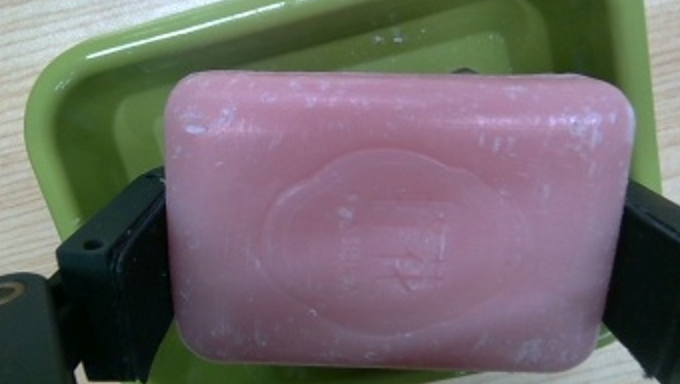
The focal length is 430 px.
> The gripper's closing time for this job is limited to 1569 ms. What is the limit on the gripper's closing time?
1569 ms
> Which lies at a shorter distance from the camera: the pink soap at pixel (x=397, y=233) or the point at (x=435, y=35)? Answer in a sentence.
Comparing the pink soap at pixel (x=397, y=233) and the point at (x=435, y=35), the smaller distance from the camera belongs to the pink soap at pixel (x=397, y=233).
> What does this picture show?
A pink bar of soap is held between two black gripper fingers above a green tray on a light wood-grain surface.
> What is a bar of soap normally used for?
It is used with water for washing hands or the body.
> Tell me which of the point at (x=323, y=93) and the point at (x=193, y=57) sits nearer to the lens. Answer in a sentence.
Between the point at (x=323, y=93) and the point at (x=193, y=57), the lens is nearest to the point at (x=323, y=93).
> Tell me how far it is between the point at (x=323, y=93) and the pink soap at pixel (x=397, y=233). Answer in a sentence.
From the point at (x=323, y=93) to the pink soap at pixel (x=397, y=233) it is 0.9 in.
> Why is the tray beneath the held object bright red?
The tray is not red; it is green.
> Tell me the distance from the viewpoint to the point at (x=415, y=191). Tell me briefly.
The point at (x=415, y=191) is at a depth of 2.5 in.
